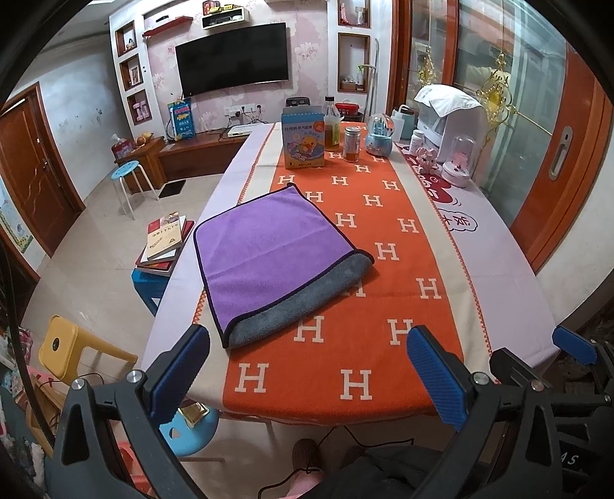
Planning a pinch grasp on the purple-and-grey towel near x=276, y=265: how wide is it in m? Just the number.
0.292

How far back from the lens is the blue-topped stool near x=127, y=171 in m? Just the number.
1.535

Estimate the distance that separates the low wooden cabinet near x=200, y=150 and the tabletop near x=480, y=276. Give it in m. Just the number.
2.376

